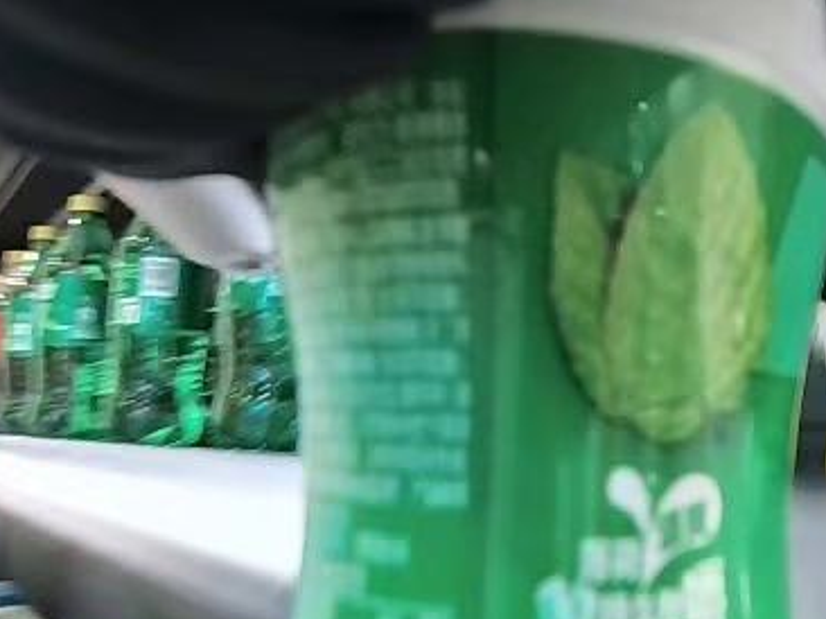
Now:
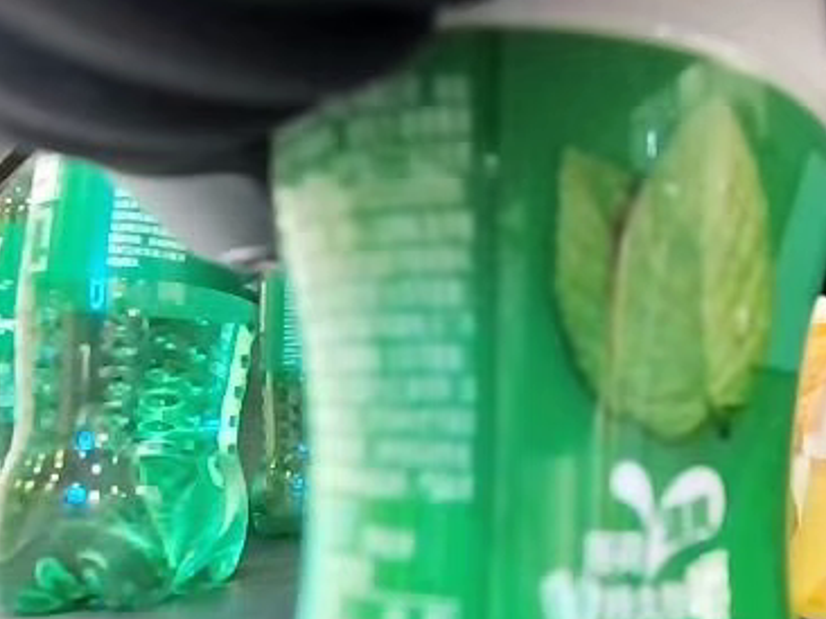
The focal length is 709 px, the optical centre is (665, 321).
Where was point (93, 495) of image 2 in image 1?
hidden
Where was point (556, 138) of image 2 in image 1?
moved
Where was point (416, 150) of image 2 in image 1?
moved
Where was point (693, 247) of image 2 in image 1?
moved
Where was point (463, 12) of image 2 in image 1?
on the gripper
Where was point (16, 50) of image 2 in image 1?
on the gripper
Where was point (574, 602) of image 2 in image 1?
moved
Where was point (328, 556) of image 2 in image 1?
on the gripper
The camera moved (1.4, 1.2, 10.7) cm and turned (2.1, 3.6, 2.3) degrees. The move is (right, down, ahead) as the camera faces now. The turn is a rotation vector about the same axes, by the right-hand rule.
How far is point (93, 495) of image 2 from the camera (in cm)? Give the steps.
In image 1: hidden, so can't triangulate
Depth by eye ~ 21.7 cm
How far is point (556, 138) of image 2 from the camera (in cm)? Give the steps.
In image 1: it moved, so can't triangulate
Depth by eye ~ 5.8 cm
